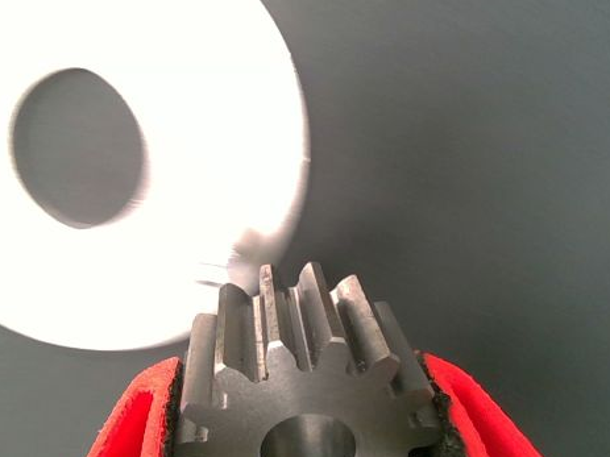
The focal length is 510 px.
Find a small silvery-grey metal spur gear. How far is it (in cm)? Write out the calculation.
Location: (308, 394)
Opposite edges: (183, 389), (435, 416)
Span in pixels = √((435 − 183)² + (416 − 389)²) = 253 px
Actual span ≈ 3.9 cm
Depth = focal length × actual span / span in pixels = 510 × 3.9 / 253 = 7.9 cm
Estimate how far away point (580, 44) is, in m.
0.14
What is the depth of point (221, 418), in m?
0.08
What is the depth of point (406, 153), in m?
0.15
